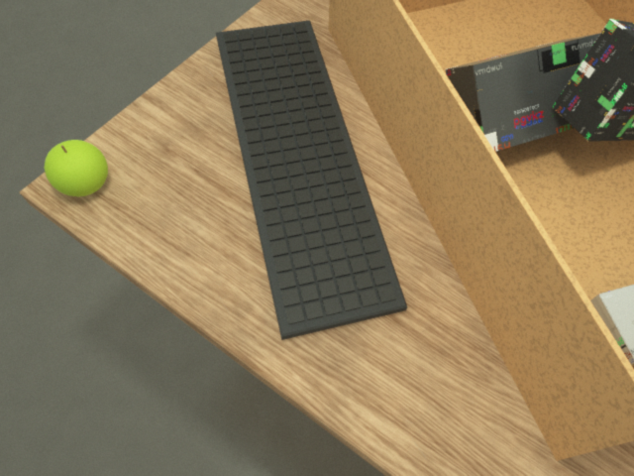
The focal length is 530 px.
The camera sees the keyboard @ (305, 183) at a depth of 592 mm.
The camera sees the surface at (559, 59) at a depth of 571 mm.
The camera sees the surface at (621, 235) at a depth of 580 mm.
The camera sees the surface at (533, 348) at a depth of 449 mm.
The camera sees the surface at (8, 151) at a depth of 1401 mm.
The camera sees the surface at (132, 417) at a depth of 1085 mm.
Measured point to point, the surface at (621, 235) and the keyboard @ (305, 183) are 365 mm apart.
